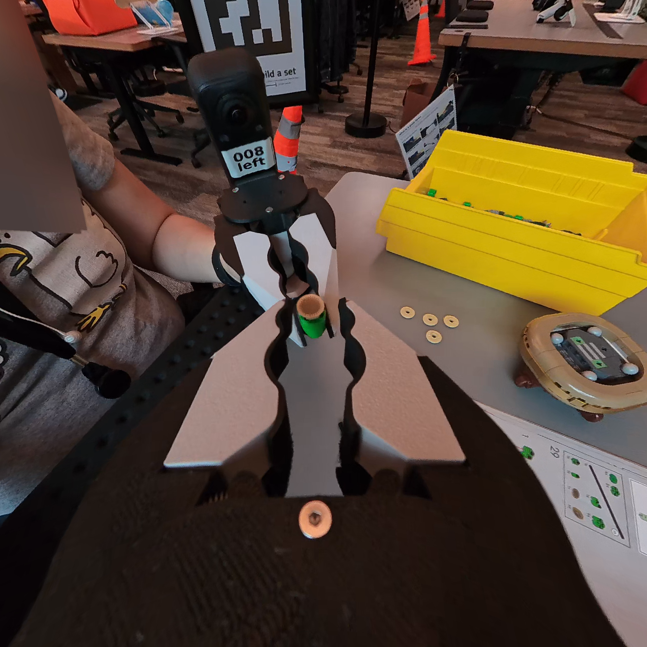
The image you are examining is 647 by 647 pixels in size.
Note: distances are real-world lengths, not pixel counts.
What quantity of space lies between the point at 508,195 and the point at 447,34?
112.1 cm

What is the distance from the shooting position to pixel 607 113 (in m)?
2.779

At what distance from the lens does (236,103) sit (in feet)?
0.580

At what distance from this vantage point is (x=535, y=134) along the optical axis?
2.481 metres

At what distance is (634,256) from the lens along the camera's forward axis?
0.265 metres

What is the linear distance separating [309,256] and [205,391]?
134mm

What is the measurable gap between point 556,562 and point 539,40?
1593 mm

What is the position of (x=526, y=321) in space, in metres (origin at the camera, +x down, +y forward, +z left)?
(-0.002, 0.342, -0.245)

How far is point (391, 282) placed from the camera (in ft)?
1.257

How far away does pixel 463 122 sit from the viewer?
1.500 meters

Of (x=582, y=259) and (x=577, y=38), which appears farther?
(x=577, y=38)

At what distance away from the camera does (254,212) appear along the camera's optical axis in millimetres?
217

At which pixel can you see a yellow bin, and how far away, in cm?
[492,244], 32.8 cm

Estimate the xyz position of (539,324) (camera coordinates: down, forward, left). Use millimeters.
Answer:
(2, 273, -208)

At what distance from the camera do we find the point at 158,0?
1847mm

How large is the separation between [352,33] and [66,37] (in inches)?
87.73

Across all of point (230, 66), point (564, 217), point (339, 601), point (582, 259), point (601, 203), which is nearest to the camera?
point (339, 601)

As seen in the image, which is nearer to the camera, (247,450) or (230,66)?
(247,450)
